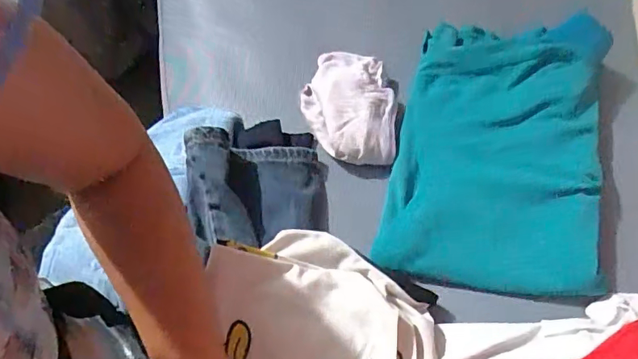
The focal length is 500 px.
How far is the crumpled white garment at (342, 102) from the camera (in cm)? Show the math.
Endpoints: (349, 52), (349, 165)
Actual size ≈ 12.8 cm
Size in pixels = 165 − 52 = 113 px
Depth = focal length × actual size / size in pixels = 500 × 12.8 / 113 = 56.6 cm
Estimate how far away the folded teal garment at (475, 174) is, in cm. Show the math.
Endpoints: (479, 27), (481, 292)
Actual size ≈ 28.5 cm
Size in pixels = √((481 − 479)² + (292 − 27)²) = 265 px
Depth = focal length × actual size / size in pixels = 500 × 28.5 / 265 = 53.8 cm
